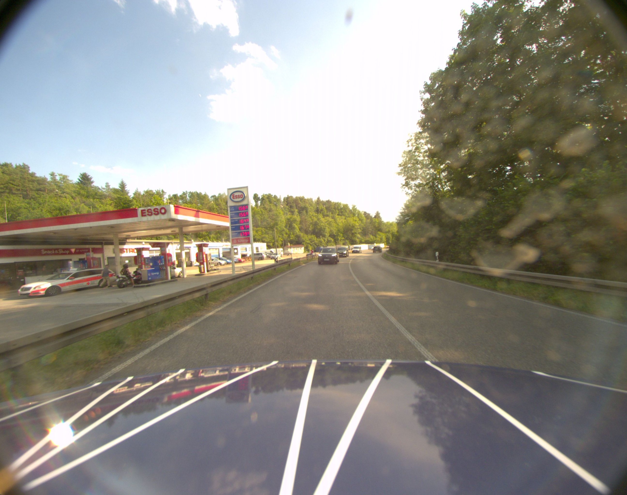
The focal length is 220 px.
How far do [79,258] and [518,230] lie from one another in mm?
34494

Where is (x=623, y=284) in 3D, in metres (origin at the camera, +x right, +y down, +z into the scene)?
(8.39, 0.93, 5.97)

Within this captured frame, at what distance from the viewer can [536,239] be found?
9168 mm

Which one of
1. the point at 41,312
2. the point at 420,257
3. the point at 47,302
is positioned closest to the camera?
the point at 41,312

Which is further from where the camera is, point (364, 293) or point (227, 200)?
point (227, 200)

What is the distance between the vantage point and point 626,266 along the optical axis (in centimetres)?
622

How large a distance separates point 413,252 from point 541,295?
55.8 feet

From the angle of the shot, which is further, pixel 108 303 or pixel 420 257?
pixel 420 257

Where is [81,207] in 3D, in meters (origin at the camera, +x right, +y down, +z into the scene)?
(-80.51, -14.68, 75.95)

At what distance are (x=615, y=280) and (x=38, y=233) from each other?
3285 centimetres

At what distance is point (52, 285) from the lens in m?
14.1

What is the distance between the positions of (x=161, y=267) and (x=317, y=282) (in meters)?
13.7

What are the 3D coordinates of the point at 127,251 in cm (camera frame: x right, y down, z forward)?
(-2275, 18, 2672)

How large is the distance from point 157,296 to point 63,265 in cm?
2325

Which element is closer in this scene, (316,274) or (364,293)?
(364,293)

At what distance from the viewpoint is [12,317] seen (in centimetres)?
936

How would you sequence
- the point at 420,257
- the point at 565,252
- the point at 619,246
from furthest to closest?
1. the point at 420,257
2. the point at 565,252
3. the point at 619,246

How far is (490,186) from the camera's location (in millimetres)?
13892

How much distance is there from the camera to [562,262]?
7.48 meters

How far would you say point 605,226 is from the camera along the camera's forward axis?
6.22 metres

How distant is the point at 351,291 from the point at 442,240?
11114 mm

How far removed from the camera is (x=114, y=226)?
17.0 meters

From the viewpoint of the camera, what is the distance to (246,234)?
16.9 meters
